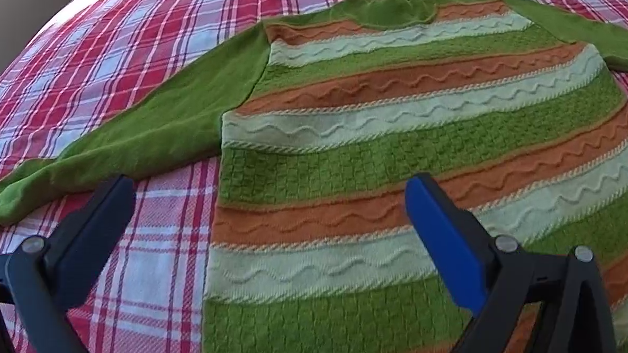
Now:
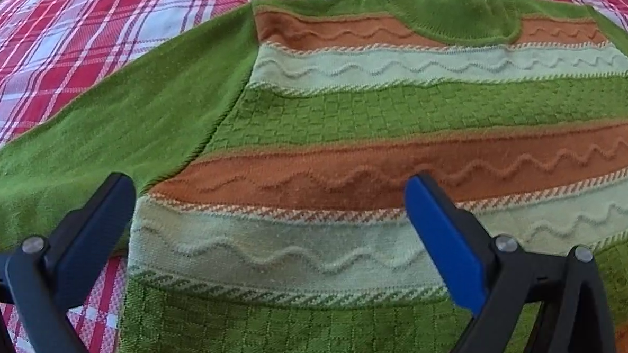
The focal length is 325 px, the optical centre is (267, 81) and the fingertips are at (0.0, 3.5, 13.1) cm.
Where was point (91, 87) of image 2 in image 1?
[162, 82]
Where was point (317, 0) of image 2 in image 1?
[302, 16]
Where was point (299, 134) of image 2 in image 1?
[300, 80]
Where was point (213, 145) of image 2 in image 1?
[255, 92]
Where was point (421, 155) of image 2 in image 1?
[361, 79]
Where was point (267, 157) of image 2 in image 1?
[285, 92]
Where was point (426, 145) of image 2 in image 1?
[363, 74]
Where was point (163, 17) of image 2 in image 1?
[202, 36]
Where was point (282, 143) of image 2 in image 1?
[291, 84]
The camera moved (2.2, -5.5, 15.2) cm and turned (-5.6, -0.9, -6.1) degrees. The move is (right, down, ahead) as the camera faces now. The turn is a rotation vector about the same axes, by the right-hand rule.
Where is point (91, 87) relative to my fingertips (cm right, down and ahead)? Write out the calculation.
Match in image 1: (162, 82)
Lens distortion: too large to triangulate
Depth ≈ 22.4 cm
Right of the camera ≈ -13.6 cm
Down from the camera ≈ 0.4 cm
From the fingertips = (right, down, depth) - fingertips = (-13.6, 0.4, 22.4) - (0.0, 3.5, 13.1) = (-13.6, -3.1, 9.3) cm
Between the fingers? no
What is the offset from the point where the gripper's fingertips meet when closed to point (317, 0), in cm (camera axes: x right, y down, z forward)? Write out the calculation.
Match in image 1: (302, 16)
Lens distortion: too large to triangulate
Depth ≈ 25.5 cm
Right of the camera ≈ 4.0 cm
Down from the camera ≈ -6.6 cm
From the fingertips = (right, down, depth) - fingertips = (4.0, -6.6, 25.5) - (0.0, 3.5, 13.1) = (4.0, -10.1, 12.4) cm
Between the fingers? no
